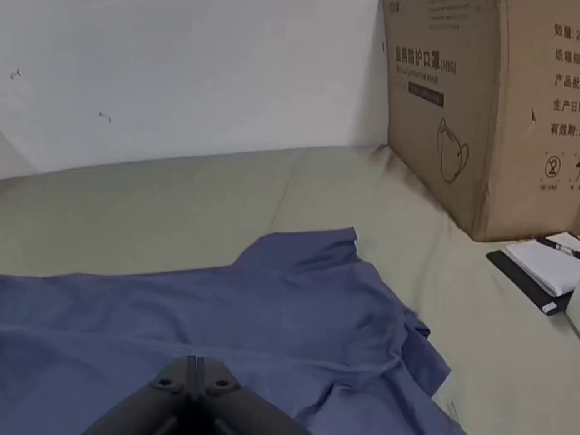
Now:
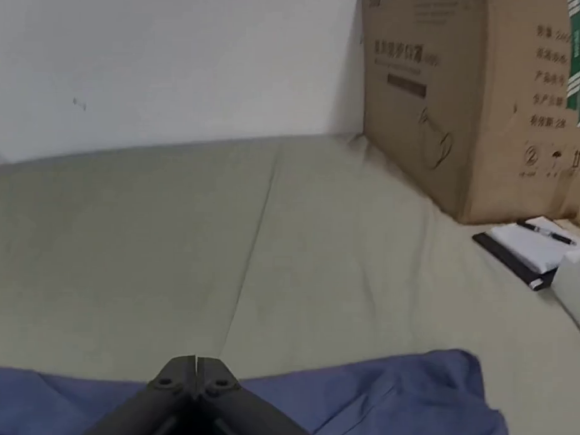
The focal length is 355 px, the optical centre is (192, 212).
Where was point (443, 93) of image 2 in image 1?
[459, 101]
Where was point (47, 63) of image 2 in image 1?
[73, 77]
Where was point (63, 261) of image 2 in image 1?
[74, 270]
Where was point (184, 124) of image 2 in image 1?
[207, 136]
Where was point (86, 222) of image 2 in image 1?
[101, 233]
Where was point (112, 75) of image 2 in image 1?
[136, 89]
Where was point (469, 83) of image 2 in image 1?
[484, 90]
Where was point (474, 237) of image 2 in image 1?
[488, 255]
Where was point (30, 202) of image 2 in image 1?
[53, 212]
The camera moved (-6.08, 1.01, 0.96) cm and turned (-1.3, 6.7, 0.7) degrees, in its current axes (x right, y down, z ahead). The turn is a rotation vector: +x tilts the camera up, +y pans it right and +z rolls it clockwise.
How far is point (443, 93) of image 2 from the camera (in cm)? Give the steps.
Same point in image 1: (459, 101)
Lens distortion: too large to triangulate
Depth: about 56.5 cm
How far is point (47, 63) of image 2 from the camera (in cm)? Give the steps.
Same point in image 1: (73, 77)
Lens distortion: too large to triangulate
Depth: about 105.1 cm
